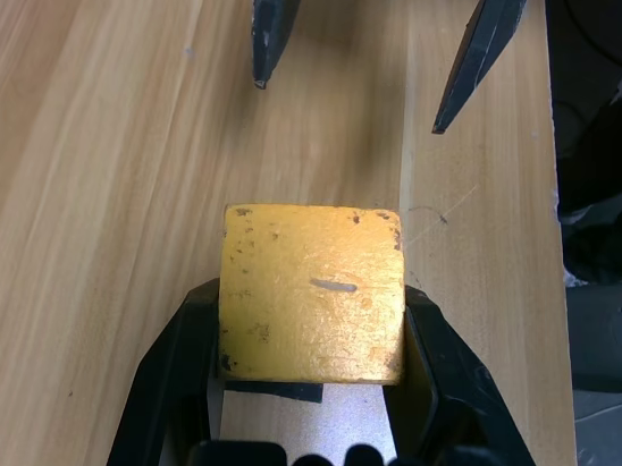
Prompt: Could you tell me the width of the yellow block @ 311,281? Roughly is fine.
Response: It measures about 4 cm.

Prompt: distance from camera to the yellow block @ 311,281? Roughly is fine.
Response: The yellow block @ 311,281 sits about 10 cm away.

